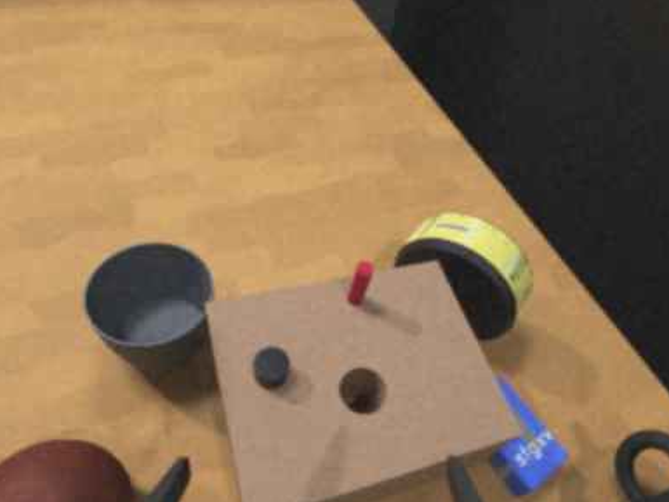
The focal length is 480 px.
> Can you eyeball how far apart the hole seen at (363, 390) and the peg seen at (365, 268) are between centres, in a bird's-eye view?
4.9 cm
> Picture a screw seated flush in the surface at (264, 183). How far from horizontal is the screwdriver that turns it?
90°
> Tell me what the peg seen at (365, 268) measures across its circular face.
0.8 cm
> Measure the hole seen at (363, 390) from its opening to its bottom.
4.1 cm
